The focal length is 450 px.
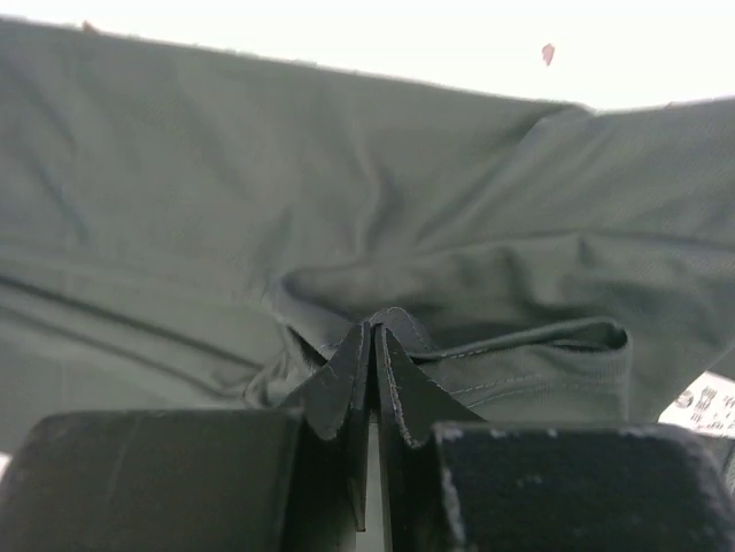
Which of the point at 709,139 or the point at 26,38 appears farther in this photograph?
the point at 26,38

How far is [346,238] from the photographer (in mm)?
191

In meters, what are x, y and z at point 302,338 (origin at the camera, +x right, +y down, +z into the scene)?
(-0.034, 0.025, 0.206)

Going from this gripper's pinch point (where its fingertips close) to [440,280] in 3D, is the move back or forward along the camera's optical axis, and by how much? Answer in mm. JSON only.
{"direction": "forward", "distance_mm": 34}

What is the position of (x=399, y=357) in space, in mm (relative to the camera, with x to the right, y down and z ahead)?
(6, 18, 112)

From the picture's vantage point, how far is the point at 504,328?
18.6 centimetres

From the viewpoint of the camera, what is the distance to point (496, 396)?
194mm

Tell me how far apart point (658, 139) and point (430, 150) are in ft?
0.266

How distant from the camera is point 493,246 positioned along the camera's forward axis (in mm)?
174

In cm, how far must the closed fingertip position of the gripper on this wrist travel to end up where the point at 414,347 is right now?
5.0

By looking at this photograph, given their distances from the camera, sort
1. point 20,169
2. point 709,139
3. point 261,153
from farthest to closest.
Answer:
point 20,169
point 261,153
point 709,139

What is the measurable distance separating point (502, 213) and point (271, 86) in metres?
0.109

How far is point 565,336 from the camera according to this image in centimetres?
17.9

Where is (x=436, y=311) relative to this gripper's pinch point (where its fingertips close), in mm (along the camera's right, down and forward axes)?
(26, -6, 40)

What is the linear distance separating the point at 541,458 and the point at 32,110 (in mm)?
274

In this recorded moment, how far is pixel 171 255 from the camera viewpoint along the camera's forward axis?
0.699 feet

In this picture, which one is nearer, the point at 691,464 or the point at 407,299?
the point at 691,464

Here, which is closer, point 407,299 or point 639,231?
point 639,231

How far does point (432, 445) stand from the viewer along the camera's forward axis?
0.033 metres

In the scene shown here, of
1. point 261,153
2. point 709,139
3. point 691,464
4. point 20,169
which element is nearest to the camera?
point 691,464

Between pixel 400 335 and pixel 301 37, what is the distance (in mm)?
129

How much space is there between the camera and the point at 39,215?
8.93 inches

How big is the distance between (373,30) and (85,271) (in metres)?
0.181

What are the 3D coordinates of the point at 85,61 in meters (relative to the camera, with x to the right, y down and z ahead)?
(-0.134, -0.102, 0.205)

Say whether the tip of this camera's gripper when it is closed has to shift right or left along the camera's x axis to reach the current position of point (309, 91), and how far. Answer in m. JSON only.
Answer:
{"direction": "left", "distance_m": 0.026}

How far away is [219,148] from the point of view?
0.653 ft

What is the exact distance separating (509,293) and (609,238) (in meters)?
0.041
